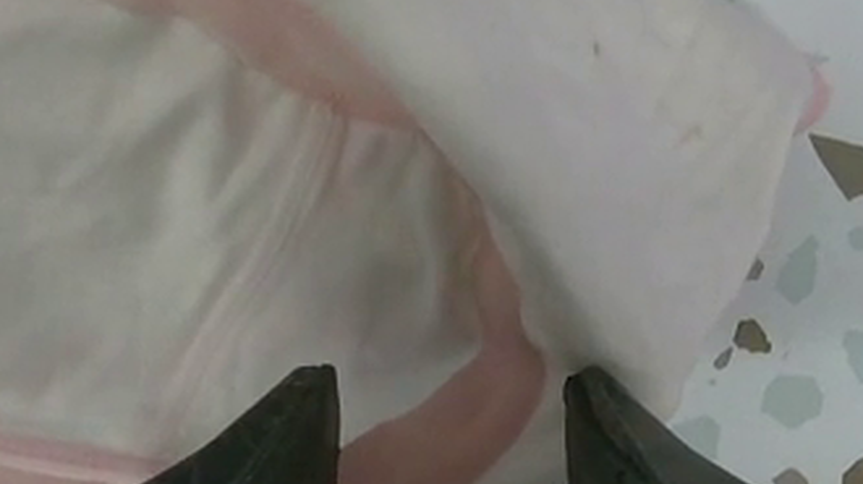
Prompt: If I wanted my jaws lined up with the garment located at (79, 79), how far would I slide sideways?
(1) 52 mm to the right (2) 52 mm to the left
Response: 2

